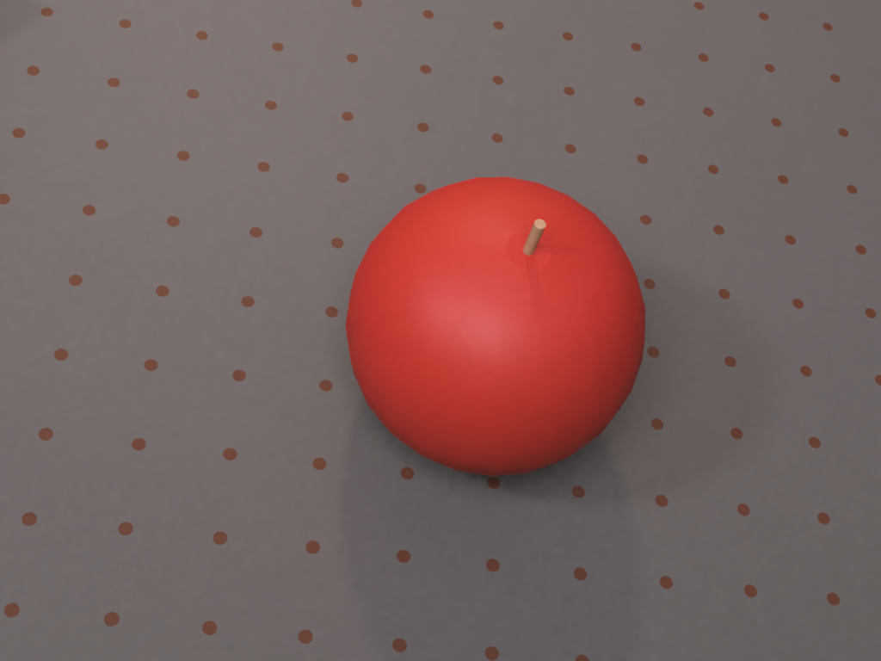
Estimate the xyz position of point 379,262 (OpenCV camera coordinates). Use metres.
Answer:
(-0.014, -0.015, 0.314)

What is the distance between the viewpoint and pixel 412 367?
30.4cm

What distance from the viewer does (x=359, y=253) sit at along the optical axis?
37.4 cm

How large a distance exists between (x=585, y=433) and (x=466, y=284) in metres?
0.045

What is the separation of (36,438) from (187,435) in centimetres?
3.5

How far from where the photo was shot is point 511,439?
1.008 ft

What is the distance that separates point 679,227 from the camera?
0.398 meters

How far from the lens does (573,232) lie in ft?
1.021

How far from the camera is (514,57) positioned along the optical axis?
41.9 cm

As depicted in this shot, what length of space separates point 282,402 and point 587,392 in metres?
0.082

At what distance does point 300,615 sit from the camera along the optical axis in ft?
1.052

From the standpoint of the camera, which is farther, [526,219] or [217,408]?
[217,408]

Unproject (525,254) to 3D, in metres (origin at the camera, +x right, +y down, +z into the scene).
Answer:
(0.018, -0.016, 0.304)

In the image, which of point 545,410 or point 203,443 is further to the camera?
point 203,443

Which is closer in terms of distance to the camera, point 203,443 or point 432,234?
point 432,234

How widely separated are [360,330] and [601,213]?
107 millimetres

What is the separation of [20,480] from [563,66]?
0.200 metres

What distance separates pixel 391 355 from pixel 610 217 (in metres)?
0.113

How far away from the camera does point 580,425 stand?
1.022 ft

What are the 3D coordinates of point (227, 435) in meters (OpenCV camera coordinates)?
(-0.051, 0.025, 0.340)

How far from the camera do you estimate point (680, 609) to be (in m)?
0.339
